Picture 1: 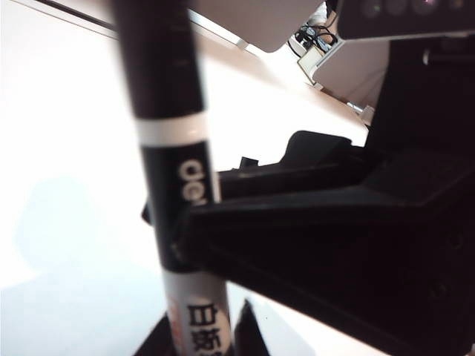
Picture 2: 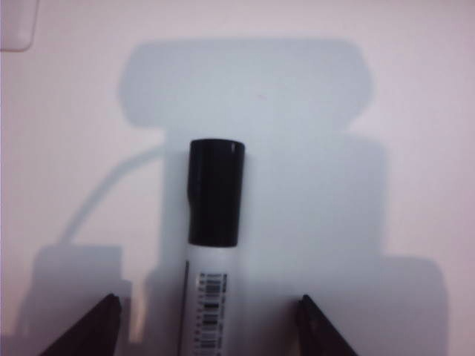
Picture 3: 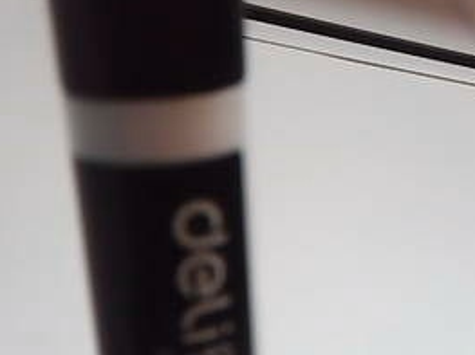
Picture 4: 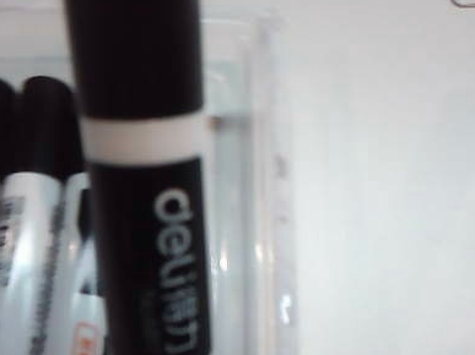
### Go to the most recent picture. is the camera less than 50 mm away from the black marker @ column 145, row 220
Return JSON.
{"answer": false}

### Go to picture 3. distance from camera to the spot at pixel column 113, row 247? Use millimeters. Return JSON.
{"answer_mm": 66}

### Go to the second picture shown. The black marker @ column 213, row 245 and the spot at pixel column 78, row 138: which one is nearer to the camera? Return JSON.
{"answer": "black marker @ column 213, row 245"}

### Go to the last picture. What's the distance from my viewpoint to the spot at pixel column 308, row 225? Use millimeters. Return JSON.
{"answer_mm": 157}

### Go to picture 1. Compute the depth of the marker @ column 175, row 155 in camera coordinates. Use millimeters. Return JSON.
{"answer_mm": 60}

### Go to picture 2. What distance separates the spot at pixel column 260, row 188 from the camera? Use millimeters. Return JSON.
{"answer_mm": 112}

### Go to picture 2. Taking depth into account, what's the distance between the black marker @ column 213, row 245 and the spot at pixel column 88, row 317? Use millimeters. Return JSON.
{"answer_mm": 36}

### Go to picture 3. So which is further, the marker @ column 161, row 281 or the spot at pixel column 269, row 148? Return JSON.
{"answer": "spot at pixel column 269, row 148"}

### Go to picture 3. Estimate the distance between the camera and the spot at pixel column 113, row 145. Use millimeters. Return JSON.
{"answer_mm": 62}

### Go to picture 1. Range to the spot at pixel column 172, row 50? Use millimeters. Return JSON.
{"answer_mm": 55}

